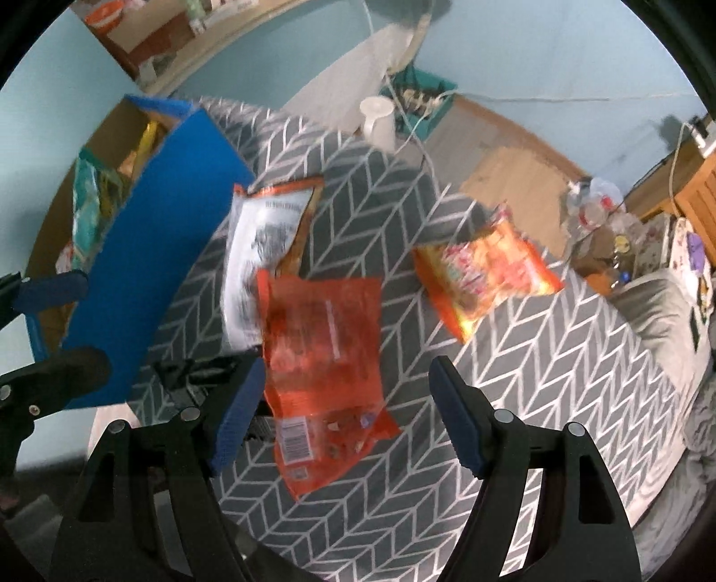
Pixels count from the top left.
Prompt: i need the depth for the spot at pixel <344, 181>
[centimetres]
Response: Looks like 24.1 centimetres.

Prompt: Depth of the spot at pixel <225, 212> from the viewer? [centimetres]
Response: Depth: 25.0 centimetres.

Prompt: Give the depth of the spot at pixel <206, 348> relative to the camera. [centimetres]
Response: Somewhere near 22.8 centimetres.

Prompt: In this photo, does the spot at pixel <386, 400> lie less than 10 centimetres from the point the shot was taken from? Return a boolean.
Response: False

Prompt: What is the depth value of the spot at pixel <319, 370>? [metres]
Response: I'd estimate 0.160 metres.

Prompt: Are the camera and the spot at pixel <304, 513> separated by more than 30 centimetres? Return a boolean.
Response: False

